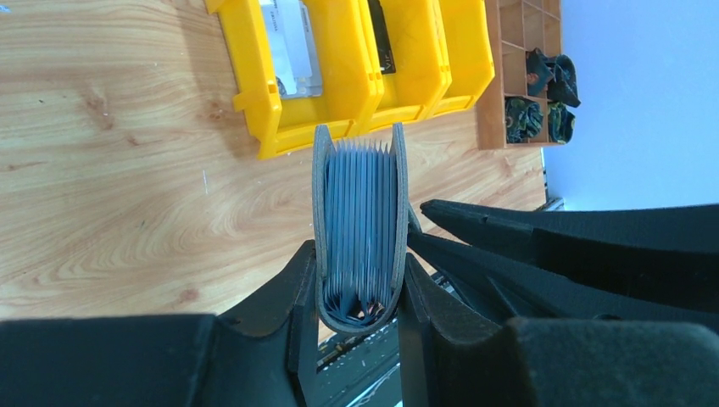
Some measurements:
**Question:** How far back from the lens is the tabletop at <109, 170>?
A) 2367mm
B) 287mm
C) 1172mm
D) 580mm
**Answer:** B

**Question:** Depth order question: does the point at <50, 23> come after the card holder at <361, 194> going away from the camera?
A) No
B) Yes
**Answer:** B

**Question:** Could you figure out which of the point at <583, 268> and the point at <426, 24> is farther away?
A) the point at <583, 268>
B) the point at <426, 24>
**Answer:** B

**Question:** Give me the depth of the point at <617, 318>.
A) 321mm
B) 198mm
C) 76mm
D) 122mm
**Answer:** D

